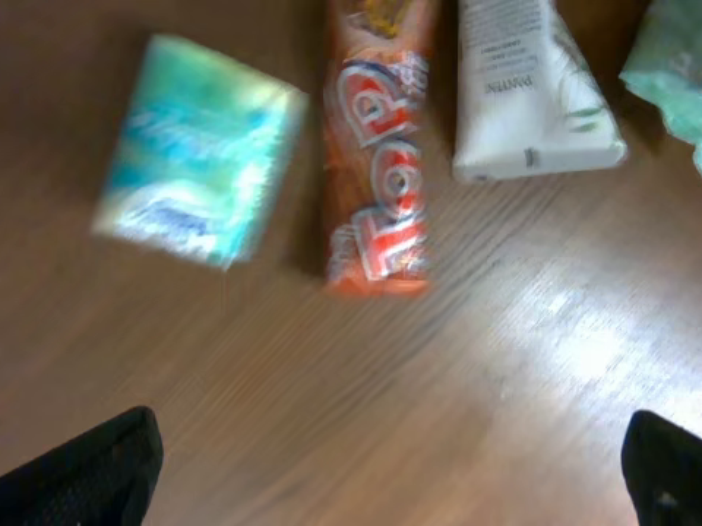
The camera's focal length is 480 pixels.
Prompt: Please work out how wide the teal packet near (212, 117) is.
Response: 7.0 cm

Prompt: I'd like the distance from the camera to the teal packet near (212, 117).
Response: 18.5 cm

